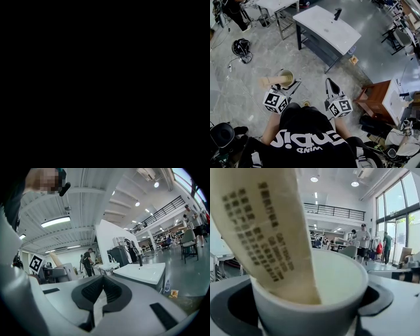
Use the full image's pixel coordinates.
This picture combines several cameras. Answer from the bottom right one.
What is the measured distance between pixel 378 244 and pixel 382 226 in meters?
1.285

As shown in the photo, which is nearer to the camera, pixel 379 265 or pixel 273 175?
pixel 273 175

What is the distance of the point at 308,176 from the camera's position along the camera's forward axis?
208.58 inches

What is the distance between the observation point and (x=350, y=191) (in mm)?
5625

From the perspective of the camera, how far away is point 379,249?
4495 millimetres

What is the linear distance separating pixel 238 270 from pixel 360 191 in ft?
26.917

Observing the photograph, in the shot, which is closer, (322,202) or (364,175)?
(364,175)

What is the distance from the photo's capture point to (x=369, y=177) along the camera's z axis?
13.026ft

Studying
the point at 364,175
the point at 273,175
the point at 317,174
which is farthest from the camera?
the point at 317,174

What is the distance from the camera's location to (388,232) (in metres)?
4.281

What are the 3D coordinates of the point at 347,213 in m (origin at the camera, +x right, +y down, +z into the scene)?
(2.516, -2.811, 6.058)

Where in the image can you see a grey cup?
[308, 327]

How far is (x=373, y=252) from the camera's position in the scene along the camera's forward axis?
194.47 inches

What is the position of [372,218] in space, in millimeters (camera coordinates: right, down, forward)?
(3998, -2143, 5274)

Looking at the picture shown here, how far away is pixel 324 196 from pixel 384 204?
4289mm

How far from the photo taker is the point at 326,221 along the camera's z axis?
637.9cm

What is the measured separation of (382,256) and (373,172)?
501.7cm

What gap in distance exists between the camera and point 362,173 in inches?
131.70
